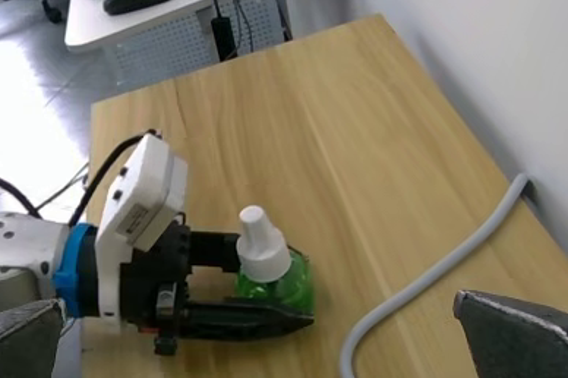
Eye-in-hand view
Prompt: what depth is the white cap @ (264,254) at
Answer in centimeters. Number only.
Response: 33.1

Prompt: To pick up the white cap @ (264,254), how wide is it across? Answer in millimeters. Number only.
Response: 27

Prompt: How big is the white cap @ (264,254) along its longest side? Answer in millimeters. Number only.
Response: 46

